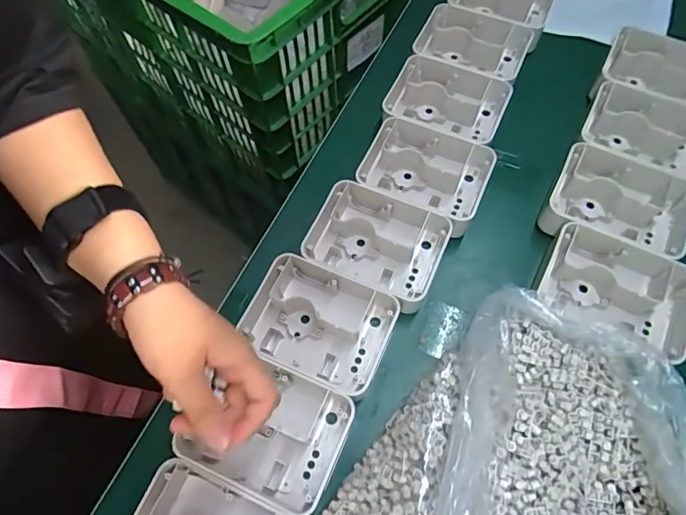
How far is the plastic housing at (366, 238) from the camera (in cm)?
46.6
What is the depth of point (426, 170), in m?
0.48
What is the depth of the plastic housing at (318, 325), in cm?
43.4
